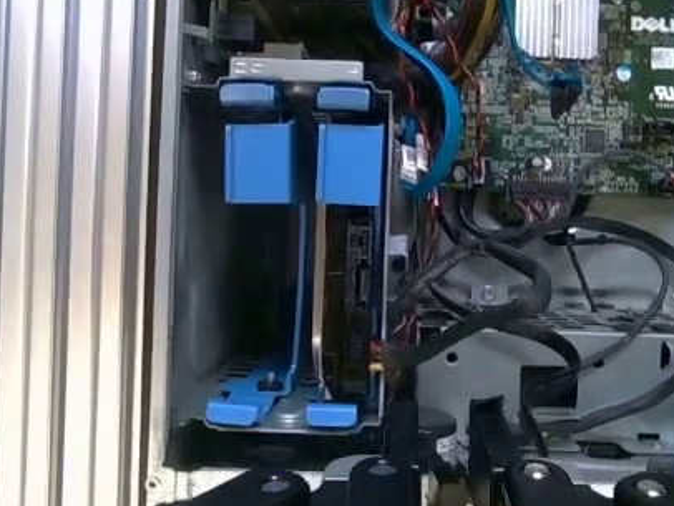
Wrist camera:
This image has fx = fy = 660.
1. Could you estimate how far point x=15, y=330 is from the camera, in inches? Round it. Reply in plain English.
The camera is separated from point x=15, y=330 by 15 in.
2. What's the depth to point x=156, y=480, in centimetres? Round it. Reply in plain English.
The camera is separated from point x=156, y=480 by 21 cm.
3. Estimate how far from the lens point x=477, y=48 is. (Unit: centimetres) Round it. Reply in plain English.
Relative to the camera, point x=477, y=48 sits at a depth of 29 cm.
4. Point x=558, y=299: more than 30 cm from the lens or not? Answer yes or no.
yes
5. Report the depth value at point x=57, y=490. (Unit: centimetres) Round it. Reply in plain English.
The distance from the camera to point x=57, y=490 is 38 cm.
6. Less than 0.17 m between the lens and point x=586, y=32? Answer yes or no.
no
